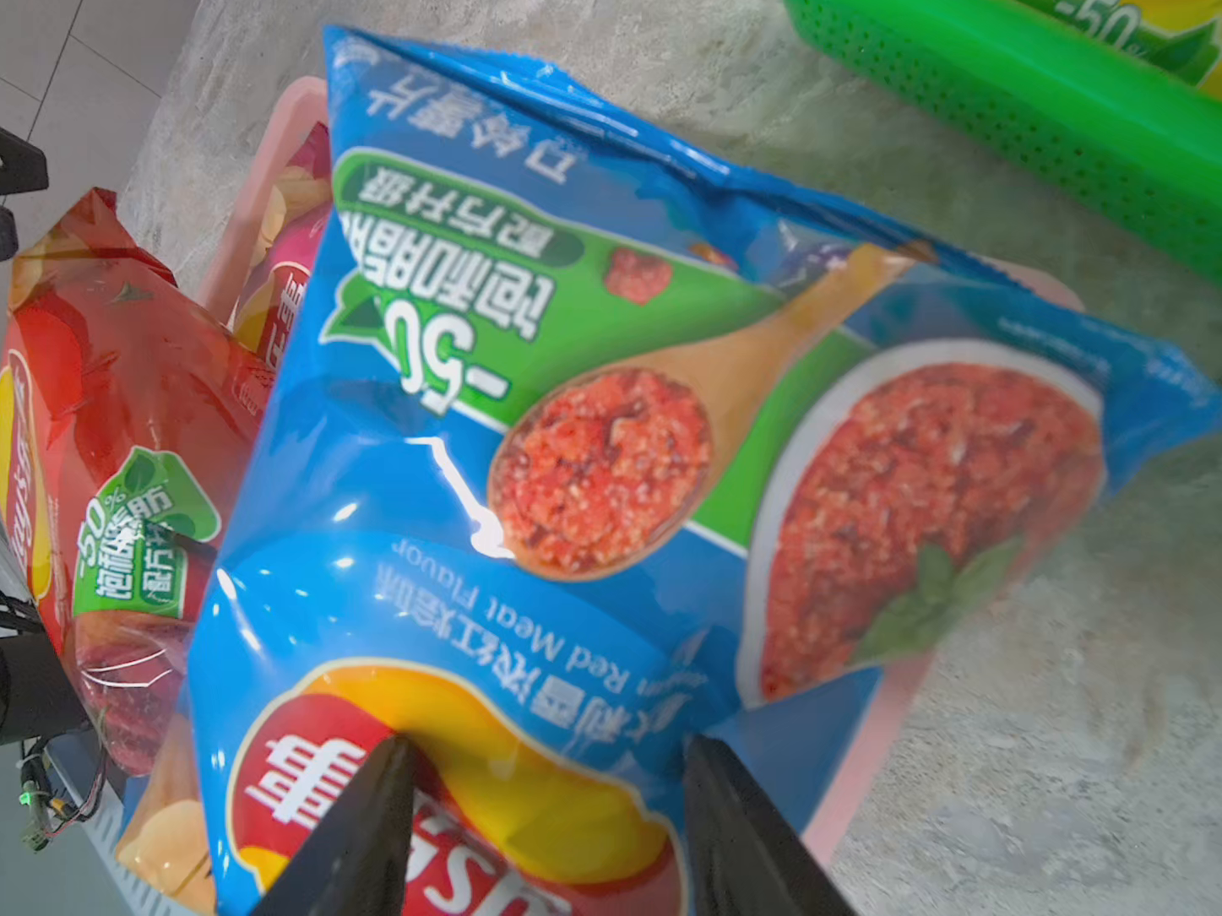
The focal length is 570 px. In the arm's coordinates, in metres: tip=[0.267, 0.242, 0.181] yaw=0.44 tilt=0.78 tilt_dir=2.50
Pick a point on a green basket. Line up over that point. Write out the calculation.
Green basket: at (1122, 137)
Spot straight below the gripper: (554, 761)
Gap right in the image ≈ 0.116 m
Gap up in the image ≈ 0.125 m
Image right, in the arm's axes = (cos(yaw), sin(yaw)) = (cos(0.44), sin(0.44)) = (0.905, 0.426)
Image up, in the arm's axes = (-sin(yaw), cos(yaw)) = (-0.426, 0.905)
Move = gap right × image right + gap up × image up = 0.116 × (0.905, 0.426) + 0.125 × (-0.426, 0.905) = (0.052, 0.163) m
New position = tip + move = (0.267, 0.242) + (0.052, 0.163) = (0.319, 0.405) m
Length of the move = √(0.052² + 0.163²) = 0.171 m
Lined up to begin with (within 0.02 m)? 0.171 ≥ 0.02, so no
